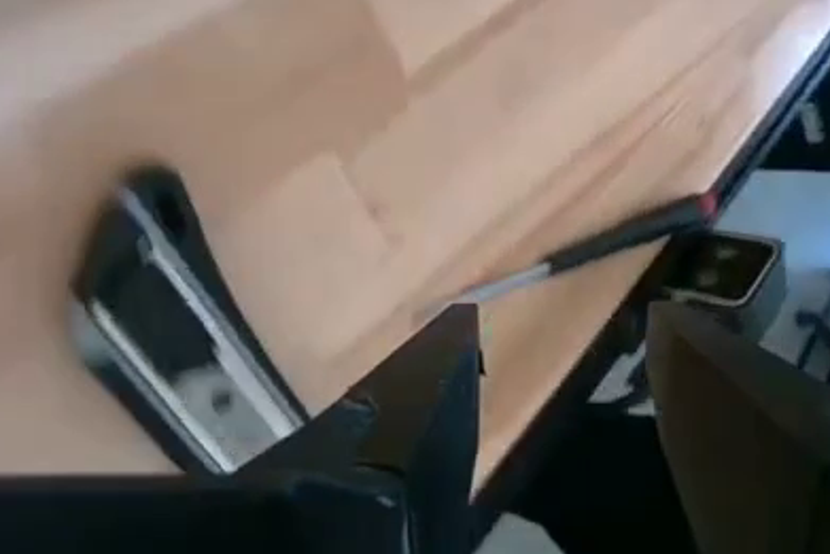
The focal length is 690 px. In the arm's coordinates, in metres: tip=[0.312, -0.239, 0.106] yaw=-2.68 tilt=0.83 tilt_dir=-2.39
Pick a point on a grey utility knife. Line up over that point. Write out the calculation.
Grey utility knife: pixel (162, 355)
Where the gripper would land: (242, 249)
Offset right in the image ≈ -0.028 m
Offset up in the image ≈ -0.018 m
Image right, in the arm's axes = (cos(yaw), sin(yaw)) = (cos(-2.68), sin(-2.68)) = (-0.895, -0.445)
Image up, in the arm's axes = (-sin(yaw), cos(yaw)) = (0.445, -0.895)
Move = offset right × image right + offset up × image up = -0.028 × (-0.895, -0.445) + (-0.018) × (0.445, -0.895) = (0.017, 0.029) m
New position = tip + move = (0.312, -0.239) + (0.017, 0.029) = (0.329, -0.210) m
Length of the move = √(0.017² + 0.029²) = 0.034 m
Already lined up (within 0.02 m)? 0.034 ≥ 0.02, so no
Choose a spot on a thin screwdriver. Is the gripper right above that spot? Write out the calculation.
Thin screwdriver: pixel (589, 243)
Where the gripper would land: (242, 249)
Offset right in the image ≈ 0.142 m
Offset up in the image ≈ -0.016 m
Image right, in the arm's axes = (cos(yaw), sin(yaw)) = (cos(-2.68), sin(-2.68)) = (-0.895, -0.445)
Image up, in the arm's axes = (-sin(yaw), cos(yaw)) = (0.445, -0.895)
Move = offset right × image right + offset up × image up = 0.142 × (-0.895, -0.445) + (-0.016) × (0.445, -0.895) = (-0.134, -0.049) m
New position = tip + move = (0.312, -0.239) + (-0.134, -0.049) = (0.178, -0.288) m
Length of the move = √((-0.134)² + (-0.049)²) = 0.143 m
Lined up (within 0.02 m)? 0.143 ≥ 0.02, so no
